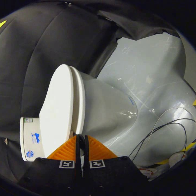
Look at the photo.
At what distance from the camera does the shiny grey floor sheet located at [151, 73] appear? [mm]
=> About 483 millimetres from the camera.
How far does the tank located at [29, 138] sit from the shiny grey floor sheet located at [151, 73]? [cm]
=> ~89.1 centimetres
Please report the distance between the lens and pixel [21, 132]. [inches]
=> About 14.0 inches.
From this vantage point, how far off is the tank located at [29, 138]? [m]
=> I'd say 0.361 metres.
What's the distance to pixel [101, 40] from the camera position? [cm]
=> 61.8 centimetres or so.
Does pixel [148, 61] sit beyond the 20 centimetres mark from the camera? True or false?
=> true
